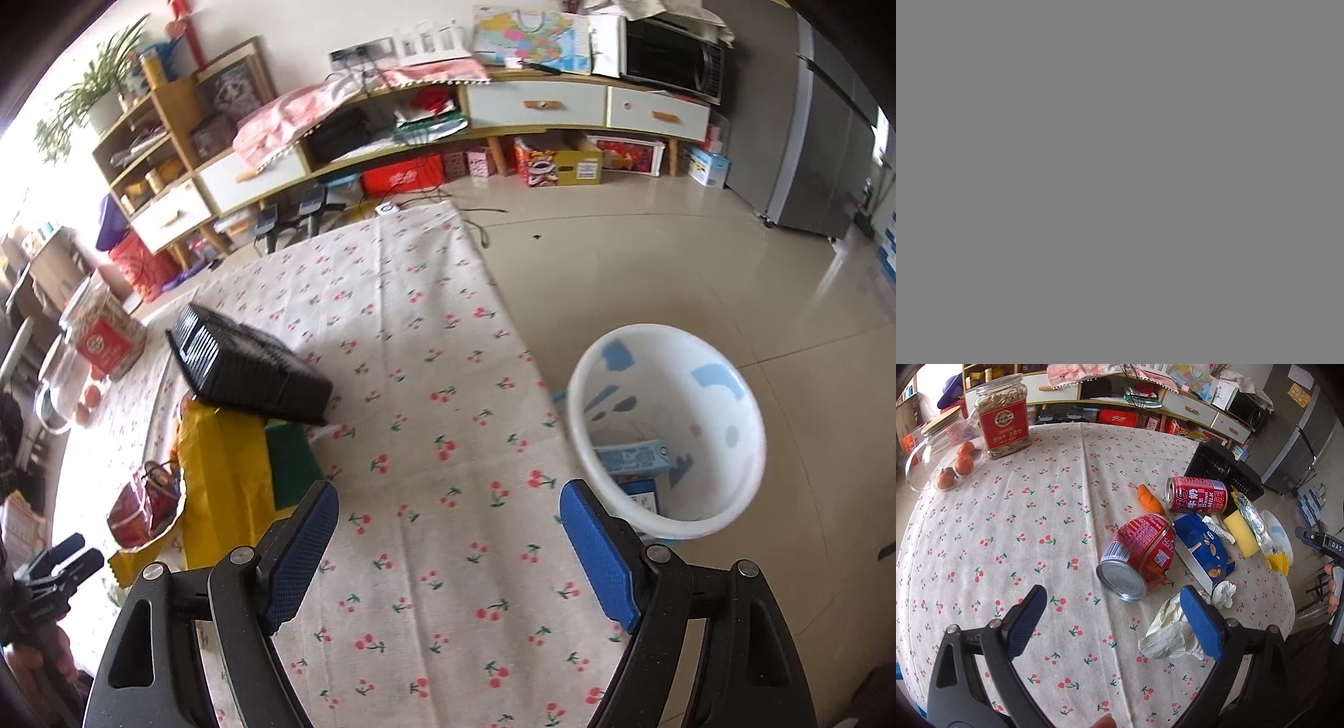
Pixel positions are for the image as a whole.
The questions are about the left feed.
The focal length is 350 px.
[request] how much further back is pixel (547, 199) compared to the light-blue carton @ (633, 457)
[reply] Around 59.4cm.
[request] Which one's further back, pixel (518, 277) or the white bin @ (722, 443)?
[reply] Pixel (518, 277).
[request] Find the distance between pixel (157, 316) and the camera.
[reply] Around 39.9cm.
